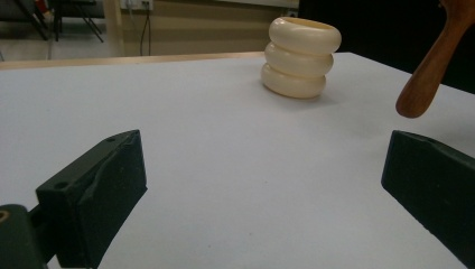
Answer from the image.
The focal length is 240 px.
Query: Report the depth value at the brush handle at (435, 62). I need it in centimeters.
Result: The brush handle at (435, 62) is at a depth of 23.8 centimeters.
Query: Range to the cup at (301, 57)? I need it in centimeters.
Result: The depth of the cup at (301, 57) is 33.4 centimeters.
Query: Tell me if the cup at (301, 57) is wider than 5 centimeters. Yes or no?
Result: Yes
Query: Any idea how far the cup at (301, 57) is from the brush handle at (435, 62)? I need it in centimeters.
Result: The estimated distance from the brush handle at (435, 62) to the cup at (301, 57) is 14.7 centimeters.
